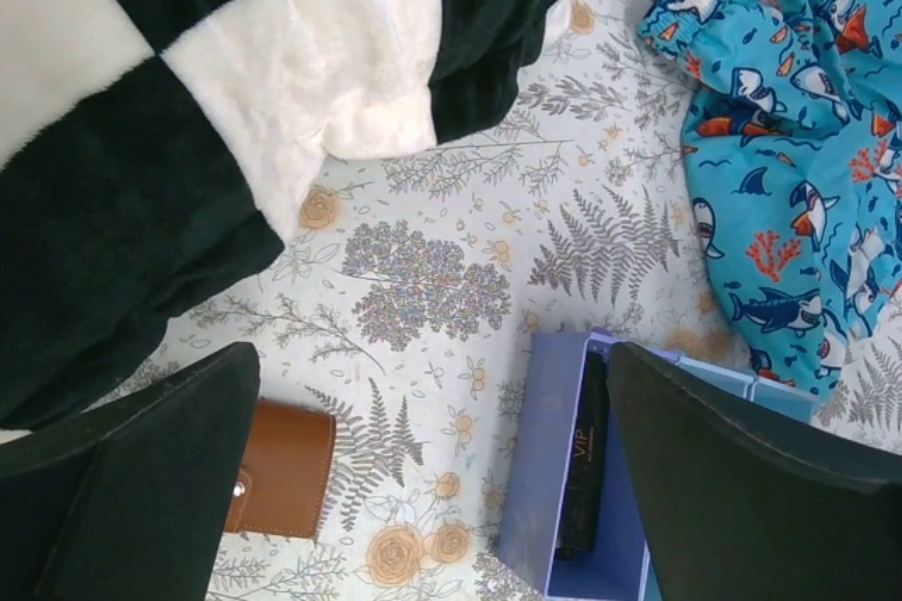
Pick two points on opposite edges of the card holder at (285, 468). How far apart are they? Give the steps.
Real size ≈ 7.3 cm
Edges: (270, 534), (301, 407)
Size in the image = √((301 - 270)² + (534 - 407)²) = 131 px
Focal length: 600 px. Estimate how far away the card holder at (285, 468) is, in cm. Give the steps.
Distance = focal length × real size / size in the image = 600 × 7.3 / 131 = 33.4 cm
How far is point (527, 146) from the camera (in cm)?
47.2
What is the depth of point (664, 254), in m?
0.518
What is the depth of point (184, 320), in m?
0.364
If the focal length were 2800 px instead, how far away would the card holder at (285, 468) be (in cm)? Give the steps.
Distance = focal length × real size / size in the image = 2800 × 7.3 / 131 = 156.0 cm
